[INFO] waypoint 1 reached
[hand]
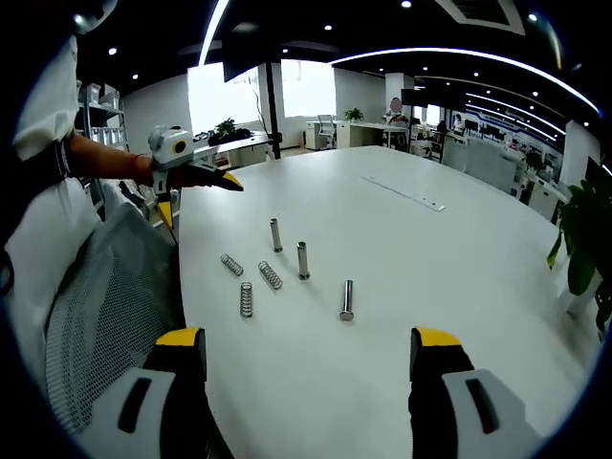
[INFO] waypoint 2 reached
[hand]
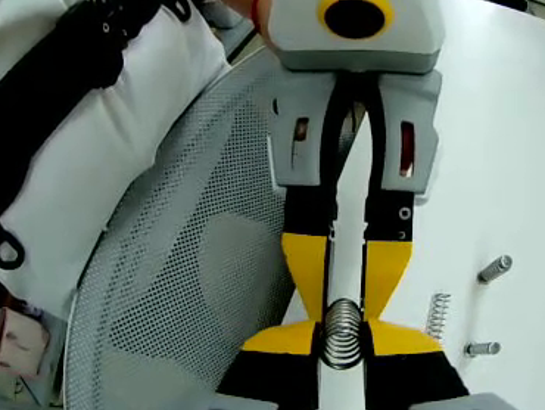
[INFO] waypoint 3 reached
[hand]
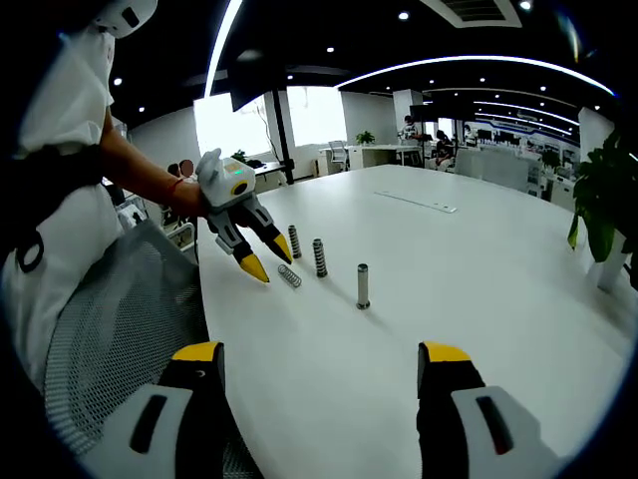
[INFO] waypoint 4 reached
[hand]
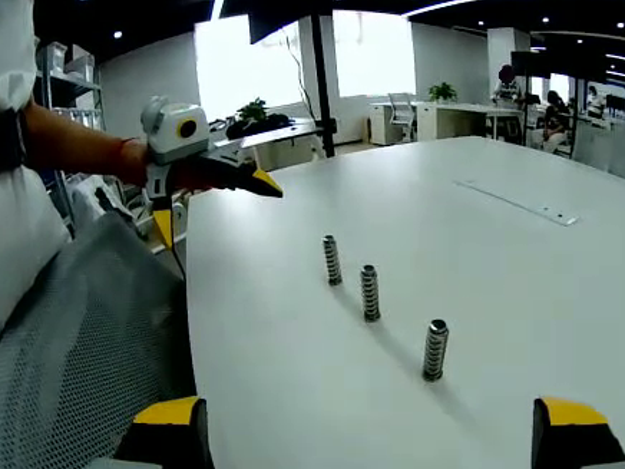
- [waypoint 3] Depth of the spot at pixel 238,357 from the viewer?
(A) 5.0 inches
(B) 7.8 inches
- (B)
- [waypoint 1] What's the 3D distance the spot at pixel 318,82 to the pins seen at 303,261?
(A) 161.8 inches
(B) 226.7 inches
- (B)
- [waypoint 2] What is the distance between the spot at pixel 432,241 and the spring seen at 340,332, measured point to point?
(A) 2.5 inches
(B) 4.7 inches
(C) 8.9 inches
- (C)
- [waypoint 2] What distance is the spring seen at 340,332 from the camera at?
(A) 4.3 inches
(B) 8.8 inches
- (A)
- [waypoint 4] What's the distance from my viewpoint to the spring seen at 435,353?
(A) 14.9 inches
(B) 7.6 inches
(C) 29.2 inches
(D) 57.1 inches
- (B)
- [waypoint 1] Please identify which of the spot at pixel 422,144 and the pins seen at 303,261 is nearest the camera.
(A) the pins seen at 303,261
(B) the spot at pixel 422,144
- (A)
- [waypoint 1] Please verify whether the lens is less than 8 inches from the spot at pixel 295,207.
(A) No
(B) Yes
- (A)
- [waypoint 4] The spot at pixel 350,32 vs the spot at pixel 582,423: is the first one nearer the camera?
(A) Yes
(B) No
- (B)
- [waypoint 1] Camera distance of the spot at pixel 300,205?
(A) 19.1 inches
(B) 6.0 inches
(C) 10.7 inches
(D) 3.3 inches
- (A)
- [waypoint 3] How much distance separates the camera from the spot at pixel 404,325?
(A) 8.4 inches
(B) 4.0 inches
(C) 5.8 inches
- (A)
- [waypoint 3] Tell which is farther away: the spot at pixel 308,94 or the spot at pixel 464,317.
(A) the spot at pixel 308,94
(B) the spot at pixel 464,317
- (A)
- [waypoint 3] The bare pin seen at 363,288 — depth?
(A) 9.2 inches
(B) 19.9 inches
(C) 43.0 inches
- (A)
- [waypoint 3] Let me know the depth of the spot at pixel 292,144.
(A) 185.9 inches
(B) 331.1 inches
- (A)
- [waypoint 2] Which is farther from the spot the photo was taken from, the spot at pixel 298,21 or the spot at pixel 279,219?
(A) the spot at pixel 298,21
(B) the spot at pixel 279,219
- (B)
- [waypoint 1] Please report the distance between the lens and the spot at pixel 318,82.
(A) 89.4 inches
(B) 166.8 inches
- (B)
